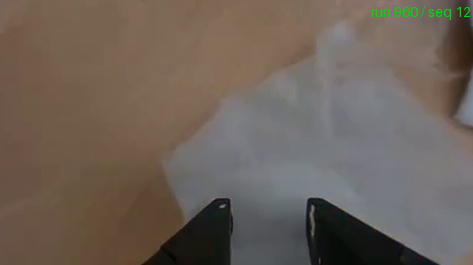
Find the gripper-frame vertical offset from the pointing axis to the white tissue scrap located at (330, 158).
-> up 1.1cm
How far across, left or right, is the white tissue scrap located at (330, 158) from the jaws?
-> right 2.0cm
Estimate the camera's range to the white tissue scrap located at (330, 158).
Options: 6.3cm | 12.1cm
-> 12.1cm
